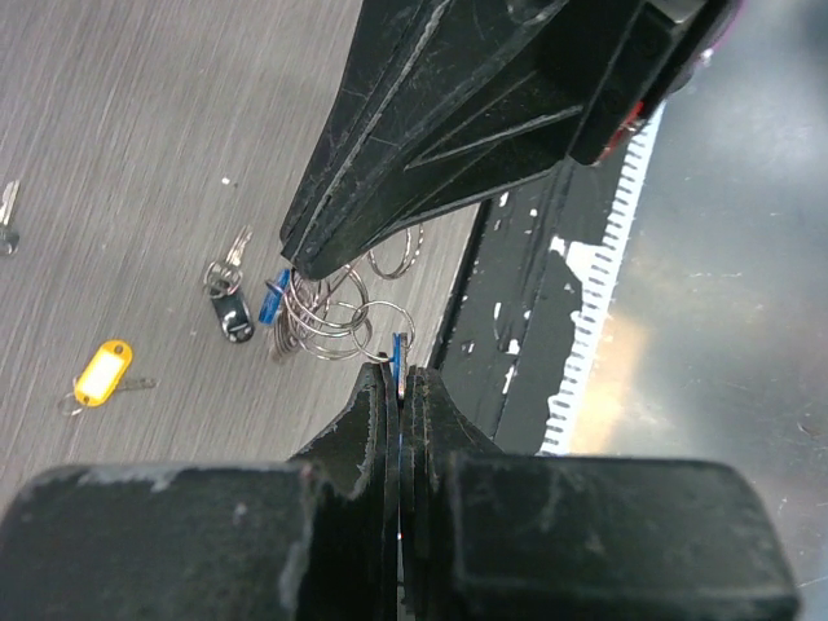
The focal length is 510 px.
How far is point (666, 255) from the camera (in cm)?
45.2
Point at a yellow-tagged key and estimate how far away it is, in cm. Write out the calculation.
Location: (98, 381)
Edges: (82, 405), (125, 341)
Size in the image = √((125 − 82)² + (405 − 341)²) = 77 px
Actual size ≈ 5.1 cm
Distance = focal length × actual size / size in the image = 510 × 5.1 / 77 = 33.8 cm
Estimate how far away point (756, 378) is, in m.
0.47
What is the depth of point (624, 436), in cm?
44.1
